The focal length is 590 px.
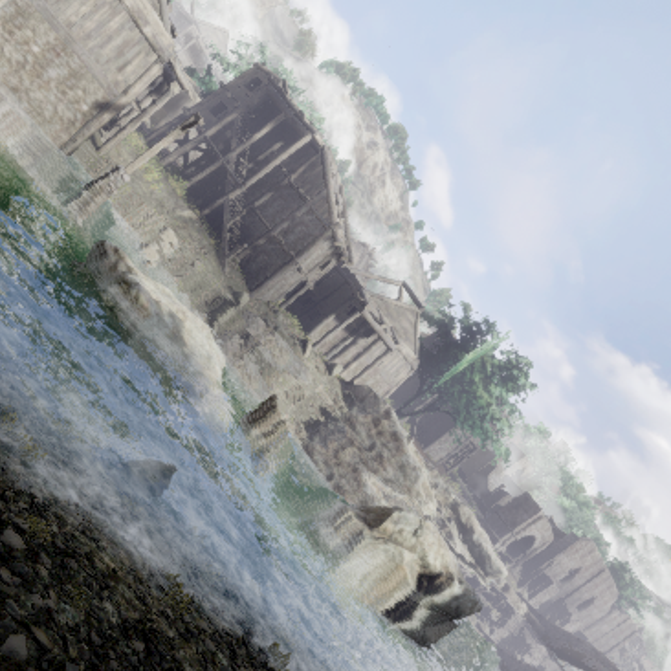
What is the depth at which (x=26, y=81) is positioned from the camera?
2084 cm

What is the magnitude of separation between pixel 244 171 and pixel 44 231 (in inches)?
881

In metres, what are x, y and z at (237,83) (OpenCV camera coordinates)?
(-6.45, -16.29, 37.71)

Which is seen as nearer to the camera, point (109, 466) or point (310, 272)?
point (109, 466)

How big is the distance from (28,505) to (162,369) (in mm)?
9834

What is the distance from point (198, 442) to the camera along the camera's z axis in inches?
650

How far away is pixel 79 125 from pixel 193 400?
12912 millimetres

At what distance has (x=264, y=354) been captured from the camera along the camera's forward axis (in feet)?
107

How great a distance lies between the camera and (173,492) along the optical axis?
1166 cm

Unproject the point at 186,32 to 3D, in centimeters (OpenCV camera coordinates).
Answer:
(-1800, -3615, 6910)

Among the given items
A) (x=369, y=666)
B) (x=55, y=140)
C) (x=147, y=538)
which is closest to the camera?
(x=147, y=538)

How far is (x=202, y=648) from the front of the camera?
276 inches

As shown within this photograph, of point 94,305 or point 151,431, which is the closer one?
point 151,431

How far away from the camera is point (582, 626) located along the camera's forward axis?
79501 mm

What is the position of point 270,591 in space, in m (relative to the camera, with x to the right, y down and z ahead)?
(-1.39, 5.34, 12.13)

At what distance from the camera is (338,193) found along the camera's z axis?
39.7 metres

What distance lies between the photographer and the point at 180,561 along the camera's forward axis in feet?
29.1

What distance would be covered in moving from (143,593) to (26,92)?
68.2 feet

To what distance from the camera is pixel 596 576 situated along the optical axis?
7409 centimetres

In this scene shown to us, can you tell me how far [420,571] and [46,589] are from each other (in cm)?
1849

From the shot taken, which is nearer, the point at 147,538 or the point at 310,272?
the point at 147,538

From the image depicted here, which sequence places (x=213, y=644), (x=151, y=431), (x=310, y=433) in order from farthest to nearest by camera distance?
(x=310, y=433)
(x=151, y=431)
(x=213, y=644)

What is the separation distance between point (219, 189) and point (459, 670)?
29.8m
